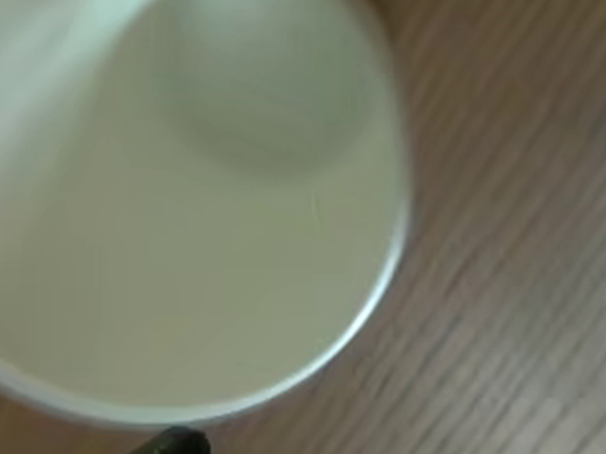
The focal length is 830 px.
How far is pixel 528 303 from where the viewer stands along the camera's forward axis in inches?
7.87

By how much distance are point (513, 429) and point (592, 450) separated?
2.2 cm

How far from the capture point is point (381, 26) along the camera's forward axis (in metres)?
0.184

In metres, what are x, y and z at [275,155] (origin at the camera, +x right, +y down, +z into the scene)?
(-0.006, -0.017, 0.198)

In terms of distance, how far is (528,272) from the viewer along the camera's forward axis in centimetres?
19.7

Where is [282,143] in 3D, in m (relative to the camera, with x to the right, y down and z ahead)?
(-0.004, -0.020, 0.197)

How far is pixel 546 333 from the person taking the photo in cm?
20.2

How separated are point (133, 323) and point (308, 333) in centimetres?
3.2

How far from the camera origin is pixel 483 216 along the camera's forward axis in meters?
0.194

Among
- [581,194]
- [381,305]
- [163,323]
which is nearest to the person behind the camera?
[163,323]

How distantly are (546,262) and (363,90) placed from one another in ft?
0.199

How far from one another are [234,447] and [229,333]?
0.345ft

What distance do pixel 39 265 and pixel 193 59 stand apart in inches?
2.76

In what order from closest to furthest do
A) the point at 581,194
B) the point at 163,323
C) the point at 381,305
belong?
1. the point at 163,323
2. the point at 581,194
3. the point at 381,305

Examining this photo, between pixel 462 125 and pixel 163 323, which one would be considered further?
pixel 462 125

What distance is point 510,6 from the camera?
0.578ft

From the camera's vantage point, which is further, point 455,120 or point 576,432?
point 576,432

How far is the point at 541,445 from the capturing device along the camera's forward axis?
21.3 cm

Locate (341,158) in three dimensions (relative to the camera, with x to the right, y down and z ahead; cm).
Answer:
(1.0, -1.6, 19.5)

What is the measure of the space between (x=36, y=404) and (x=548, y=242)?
0.143 metres

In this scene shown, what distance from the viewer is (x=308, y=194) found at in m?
0.197

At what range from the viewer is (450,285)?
202 mm
